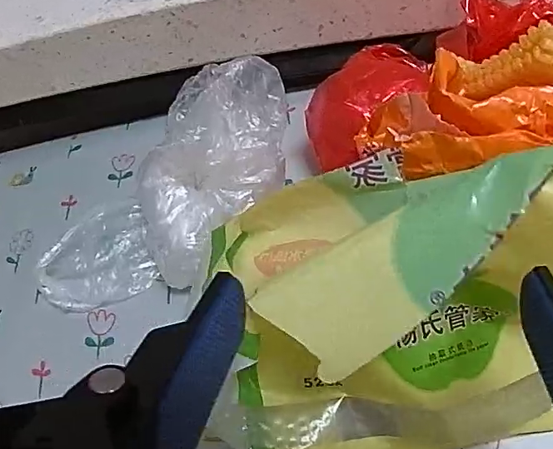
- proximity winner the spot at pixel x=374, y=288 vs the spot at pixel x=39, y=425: the spot at pixel x=39, y=425
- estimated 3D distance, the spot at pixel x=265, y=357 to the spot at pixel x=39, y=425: 0.086 m
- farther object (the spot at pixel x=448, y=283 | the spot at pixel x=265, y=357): the spot at pixel x=265, y=357
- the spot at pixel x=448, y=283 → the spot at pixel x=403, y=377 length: 0.054 m
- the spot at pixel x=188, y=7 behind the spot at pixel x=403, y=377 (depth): 0.096 m
